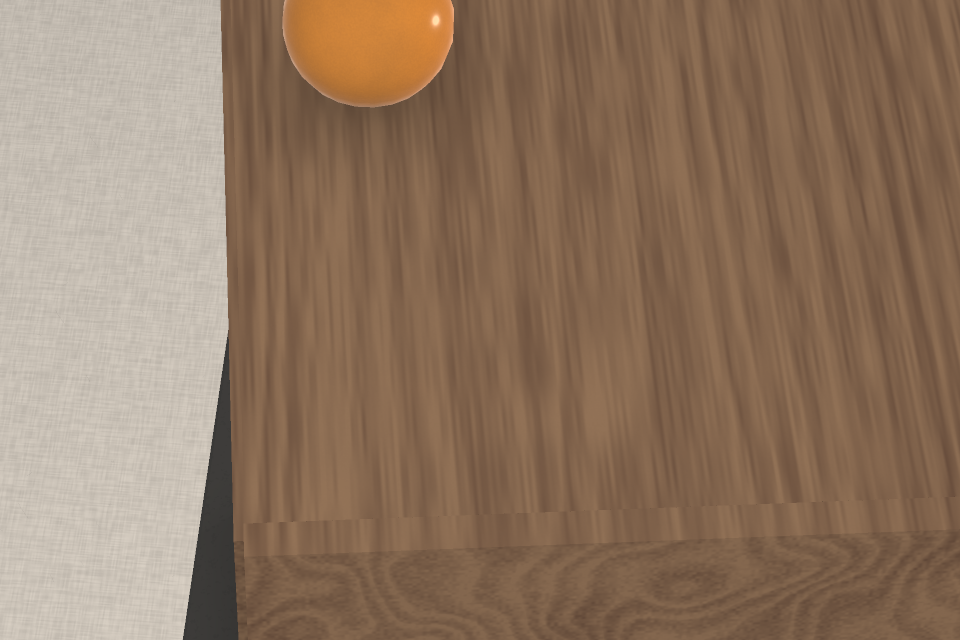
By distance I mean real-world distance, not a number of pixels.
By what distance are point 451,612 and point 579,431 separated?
80 mm

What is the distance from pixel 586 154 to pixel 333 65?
10.5 centimetres

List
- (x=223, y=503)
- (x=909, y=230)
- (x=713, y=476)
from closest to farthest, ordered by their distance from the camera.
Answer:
(x=713, y=476), (x=909, y=230), (x=223, y=503)

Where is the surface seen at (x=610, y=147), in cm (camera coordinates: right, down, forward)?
(5.1, -6.7, 118.1)

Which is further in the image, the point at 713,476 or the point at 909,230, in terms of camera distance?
the point at 909,230

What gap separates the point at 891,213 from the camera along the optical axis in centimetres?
116.6

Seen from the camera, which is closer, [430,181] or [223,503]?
[430,181]

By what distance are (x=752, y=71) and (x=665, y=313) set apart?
12.9 cm

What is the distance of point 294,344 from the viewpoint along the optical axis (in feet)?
3.665

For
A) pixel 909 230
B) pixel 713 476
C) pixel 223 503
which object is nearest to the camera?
pixel 713 476

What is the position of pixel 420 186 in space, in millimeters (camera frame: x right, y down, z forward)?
(-23, -51, 1166)

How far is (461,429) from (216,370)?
176.1 cm

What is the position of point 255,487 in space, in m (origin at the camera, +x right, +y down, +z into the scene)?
(-0.079, 0.059, 1.077)

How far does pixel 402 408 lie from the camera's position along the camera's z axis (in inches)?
43.34

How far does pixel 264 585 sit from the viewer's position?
107.4cm

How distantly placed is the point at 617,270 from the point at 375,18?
0.430ft

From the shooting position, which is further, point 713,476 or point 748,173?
point 748,173

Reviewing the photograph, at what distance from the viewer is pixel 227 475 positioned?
1.873 metres

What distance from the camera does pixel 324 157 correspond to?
3.849 ft

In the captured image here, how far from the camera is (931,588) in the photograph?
3.629ft

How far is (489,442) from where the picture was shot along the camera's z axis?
109.3 centimetres

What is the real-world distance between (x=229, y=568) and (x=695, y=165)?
0.725 metres

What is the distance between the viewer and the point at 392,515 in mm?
1072
